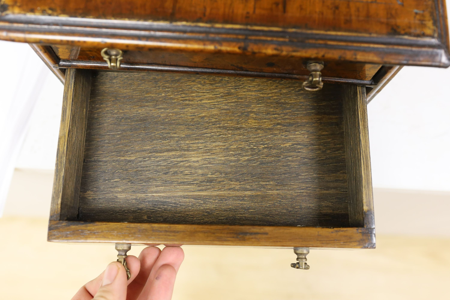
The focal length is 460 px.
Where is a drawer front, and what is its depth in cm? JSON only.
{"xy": [218, 63], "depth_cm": 33.2}
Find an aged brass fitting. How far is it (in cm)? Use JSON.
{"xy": [123, 256], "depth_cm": 35.8}
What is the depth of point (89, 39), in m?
0.296
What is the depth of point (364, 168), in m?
0.349
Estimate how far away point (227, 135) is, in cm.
39.0
